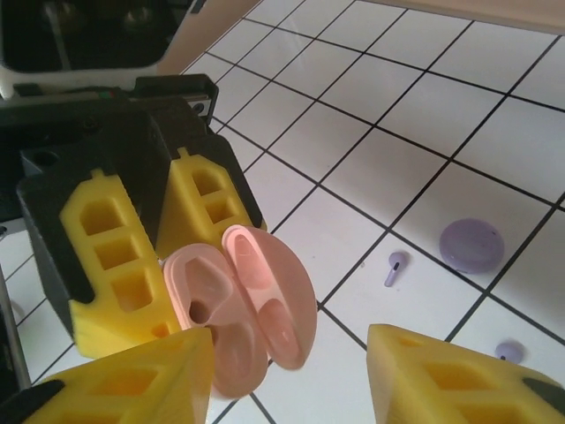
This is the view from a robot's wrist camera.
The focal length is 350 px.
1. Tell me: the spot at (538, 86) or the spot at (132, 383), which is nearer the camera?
the spot at (132, 383)
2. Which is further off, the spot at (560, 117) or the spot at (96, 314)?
the spot at (560, 117)
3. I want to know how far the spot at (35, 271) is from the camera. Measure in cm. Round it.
51 centimeters
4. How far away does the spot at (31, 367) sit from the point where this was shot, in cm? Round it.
42 centimeters
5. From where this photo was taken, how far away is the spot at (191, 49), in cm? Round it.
69 centimeters
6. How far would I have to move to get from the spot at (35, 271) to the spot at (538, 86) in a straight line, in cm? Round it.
69 centimeters
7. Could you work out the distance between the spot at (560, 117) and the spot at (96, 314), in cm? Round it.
42 centimeters
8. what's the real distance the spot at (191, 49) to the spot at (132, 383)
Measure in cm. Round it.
74 centimeters
